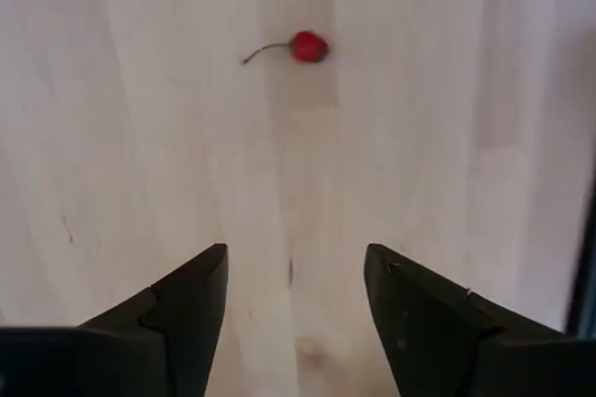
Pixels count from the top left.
Q1. Spatially speaking, is the gripper on the right-hand side of the cherry @ [308, 46]?
(A) No
(B) Yes
A1. A

Q2. If the gripper moves 10 inches forward, will its fingertips undershoot the cherry @ [308, 46]?
(A) Yes
(B) No
A2. B

Q3. In the direction the gripper is pointing, would moving 3 inches leave the fingertips short of the thin stem @ [280, 45]?
(A) No
(B) Yes
A3. B

